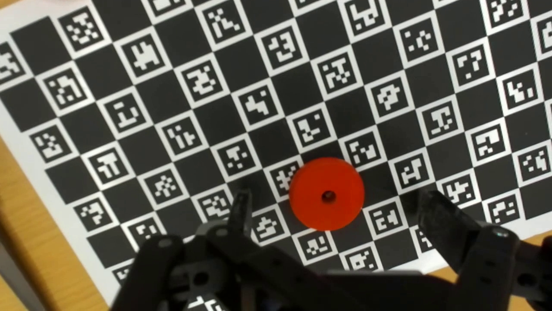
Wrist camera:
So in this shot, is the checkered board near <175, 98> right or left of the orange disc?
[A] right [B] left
[B]
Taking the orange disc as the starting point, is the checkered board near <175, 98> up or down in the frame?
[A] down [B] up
[B]
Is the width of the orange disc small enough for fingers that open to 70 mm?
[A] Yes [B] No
[A]
